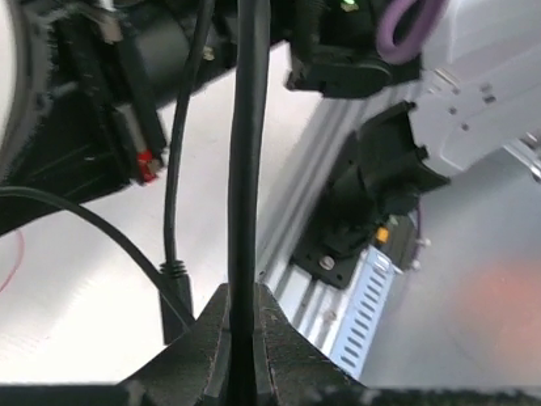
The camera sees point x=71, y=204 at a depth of 28 centimeters.
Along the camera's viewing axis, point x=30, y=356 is 39 centimeters out.
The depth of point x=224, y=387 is 8 centimeters.
